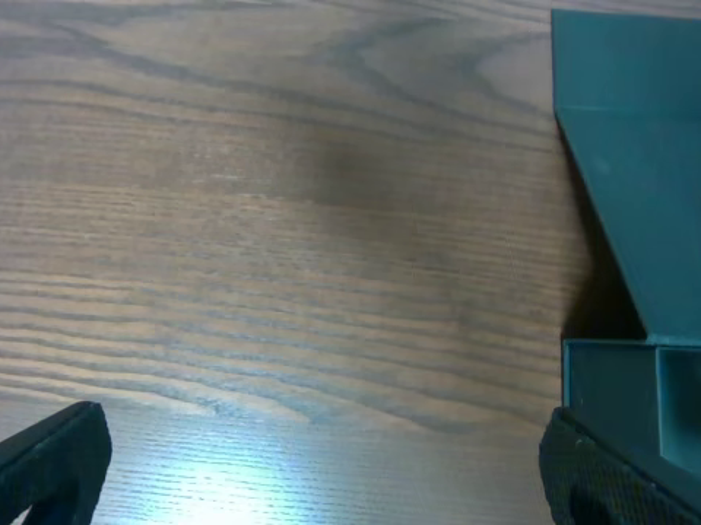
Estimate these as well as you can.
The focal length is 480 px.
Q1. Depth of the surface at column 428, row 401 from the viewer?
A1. About 12.0 in

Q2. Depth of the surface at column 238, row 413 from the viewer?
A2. About 11.5 in

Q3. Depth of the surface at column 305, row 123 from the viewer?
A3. About 12.9 in

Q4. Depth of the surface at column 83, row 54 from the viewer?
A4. About 12.7 in

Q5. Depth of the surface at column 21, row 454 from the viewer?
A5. About 2.6 in

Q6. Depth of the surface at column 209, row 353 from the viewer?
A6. About 11.7 in

